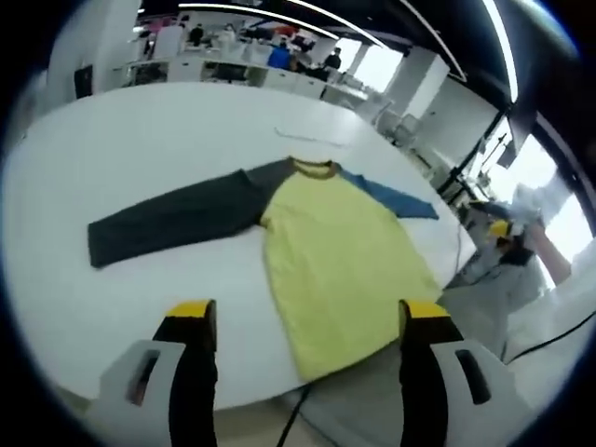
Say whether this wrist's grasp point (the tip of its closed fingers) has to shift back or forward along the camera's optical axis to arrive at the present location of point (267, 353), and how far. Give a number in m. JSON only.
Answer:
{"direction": "forward", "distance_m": 0.071}

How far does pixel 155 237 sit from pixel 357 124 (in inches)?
43.67

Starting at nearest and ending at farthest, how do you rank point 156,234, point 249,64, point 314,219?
1. point 156,234
2. point 314,219
3. point 249,64

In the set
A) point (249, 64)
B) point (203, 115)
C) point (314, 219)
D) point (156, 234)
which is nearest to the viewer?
point (156, 234)

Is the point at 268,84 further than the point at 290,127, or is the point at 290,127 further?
the point at 268,84

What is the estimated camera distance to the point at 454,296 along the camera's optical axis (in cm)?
33.7

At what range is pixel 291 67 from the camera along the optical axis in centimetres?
194.8

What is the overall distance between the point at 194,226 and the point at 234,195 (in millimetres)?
99

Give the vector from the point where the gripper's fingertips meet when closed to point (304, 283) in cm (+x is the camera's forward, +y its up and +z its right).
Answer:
(15.4, -4.4, 0.1)

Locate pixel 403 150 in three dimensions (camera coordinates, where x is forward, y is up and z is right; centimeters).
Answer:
(390.9, 155.2, 221.8)

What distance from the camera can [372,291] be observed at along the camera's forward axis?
30.7 cm

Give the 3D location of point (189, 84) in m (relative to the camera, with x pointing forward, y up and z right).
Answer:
(0.691, 0.676, -0.584)

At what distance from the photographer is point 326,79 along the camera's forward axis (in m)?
2.25

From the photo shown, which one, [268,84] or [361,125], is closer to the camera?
[361,125]

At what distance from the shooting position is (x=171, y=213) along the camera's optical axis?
26.3 cm

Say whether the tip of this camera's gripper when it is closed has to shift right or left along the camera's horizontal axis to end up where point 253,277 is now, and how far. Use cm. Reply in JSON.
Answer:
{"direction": "left", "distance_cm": 6.9}

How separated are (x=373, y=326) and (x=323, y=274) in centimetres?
12.0

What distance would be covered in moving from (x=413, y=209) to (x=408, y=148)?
3.54m

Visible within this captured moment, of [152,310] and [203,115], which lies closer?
[152,310]

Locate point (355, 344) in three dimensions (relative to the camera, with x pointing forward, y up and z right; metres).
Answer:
(0.237, -0.180, 0.071)

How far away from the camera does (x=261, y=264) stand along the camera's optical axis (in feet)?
0.90

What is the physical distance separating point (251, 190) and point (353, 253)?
0.727ft

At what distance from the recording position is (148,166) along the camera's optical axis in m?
0.30

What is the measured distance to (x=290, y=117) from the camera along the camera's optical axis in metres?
0.71

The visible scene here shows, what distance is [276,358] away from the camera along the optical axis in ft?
0.64

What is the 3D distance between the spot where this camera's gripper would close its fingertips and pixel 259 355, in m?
0.14

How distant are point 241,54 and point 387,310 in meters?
2.56
